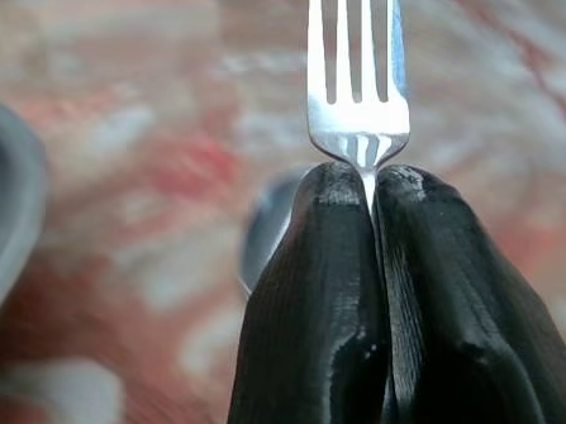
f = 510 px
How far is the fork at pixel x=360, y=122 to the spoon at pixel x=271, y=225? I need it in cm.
It's about 6.9 centimeters.
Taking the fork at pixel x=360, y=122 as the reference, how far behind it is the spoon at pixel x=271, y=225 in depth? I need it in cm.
It's 6.1 centimeters farther away.
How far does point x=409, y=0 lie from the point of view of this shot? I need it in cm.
34.3 centimeters, roughly.
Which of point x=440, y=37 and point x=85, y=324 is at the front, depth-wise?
Point x=85, y=324 sits closer.
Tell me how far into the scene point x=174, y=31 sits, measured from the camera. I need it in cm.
That's 31.9 centimeters.
